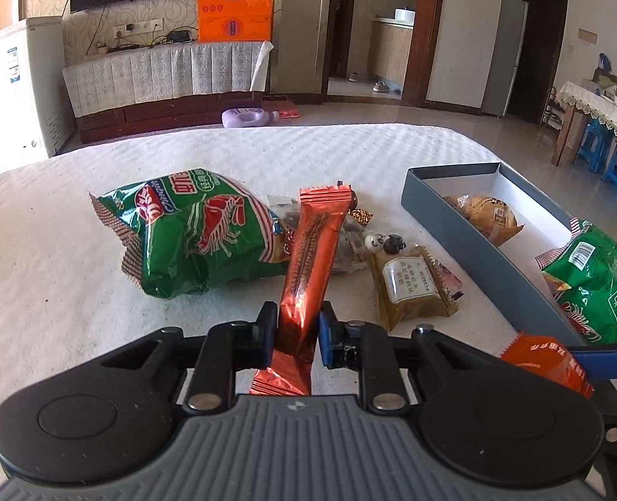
* **farther one between the worktop seen at 48,233 and the green shrimp-cracker bag seen at 189,233:** the worktop
* **farther one between the long orange-red snack bar seen at 310,258 and the gold-brown pastry packet seen at 413,285:** the gold-brown pastry packet
* **farther one between the tan wrapped cake seen at 484,216 and the orange carton seen at 234,11:** the orange carton
* **farther one between the grey box seen at 465,241 and the point at 410,267:** the grey box seen at 465,241
* **farther one between the point at 304,331 and the point at 239,254:** the point at 239,254
